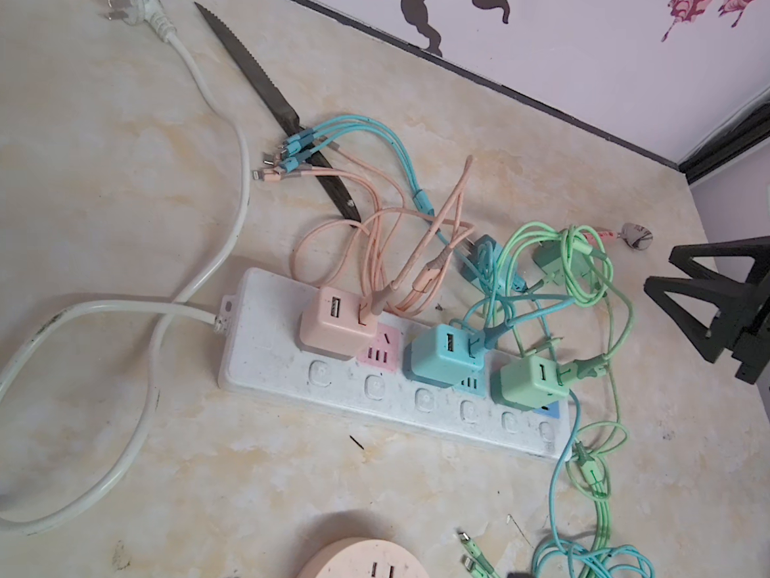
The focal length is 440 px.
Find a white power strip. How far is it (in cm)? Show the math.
Pixel: (365, 388)
Edge pixels: (383, 422), (406, 320)
Size in the image = √((406 − 383)² + (422 − 320)²) = 105 px
Physical size ≈ 7.9 cm
Depth = focal length × physical size / size in the image = 440 × 7.9 / 105 = 33.1 cm
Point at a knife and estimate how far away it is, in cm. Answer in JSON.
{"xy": [286, 117], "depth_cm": 37.8}
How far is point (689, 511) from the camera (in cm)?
49.5
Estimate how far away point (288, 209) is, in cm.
36.0
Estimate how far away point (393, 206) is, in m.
0.42
